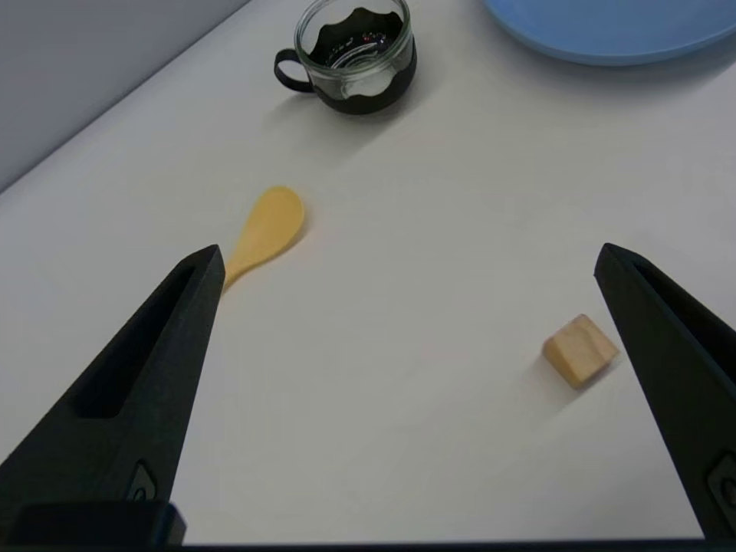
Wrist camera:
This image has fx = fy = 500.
- Check whether point (671, 307) lies at a greater depth than point (200, 71). Write 1 for yes and 0 for no.
= 0
- depth from camera for point (715, 106)
(in centimeters) Digits only.
= 28.4
- Point (587, 368) closer than point (8, 26)? Write 1 for yes and 0 for no.
= 1
- Quick one: depth of point (235, 277)? (in centimeters) Digits only.
= 32.9
